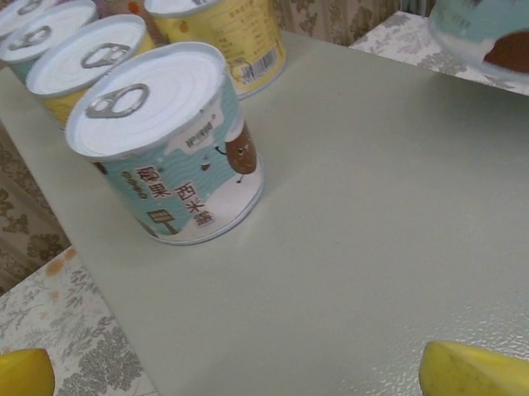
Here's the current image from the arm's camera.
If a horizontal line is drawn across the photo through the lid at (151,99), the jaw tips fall below it.
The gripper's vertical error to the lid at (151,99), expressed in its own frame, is 5.3cm up.
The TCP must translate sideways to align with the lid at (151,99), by 3.5cm left.
